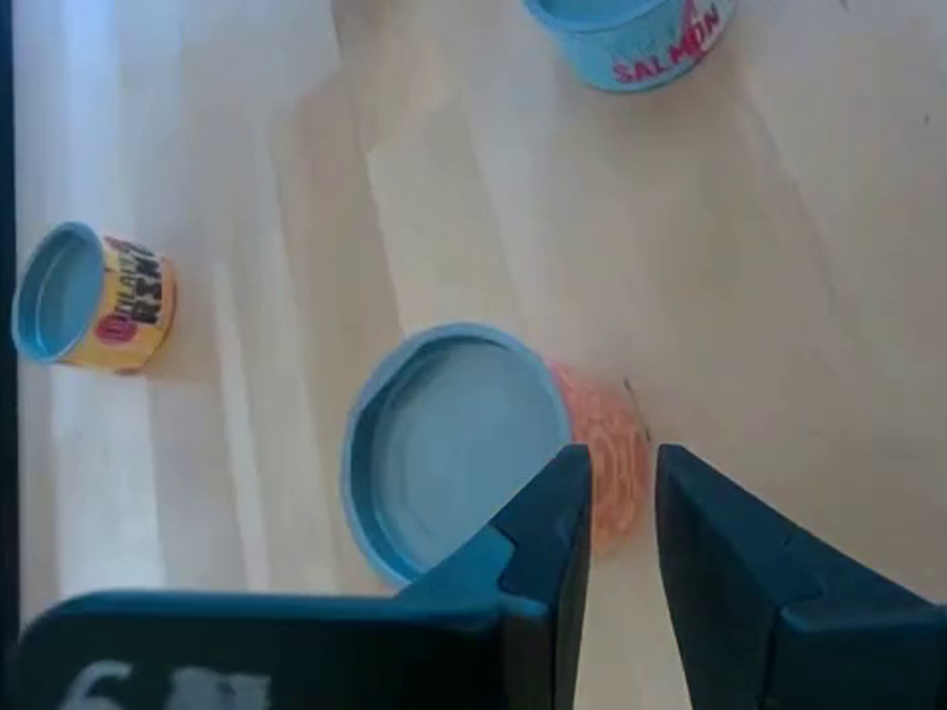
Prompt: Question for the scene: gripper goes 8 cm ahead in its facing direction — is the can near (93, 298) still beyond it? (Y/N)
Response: Y

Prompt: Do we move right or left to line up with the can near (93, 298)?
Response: left

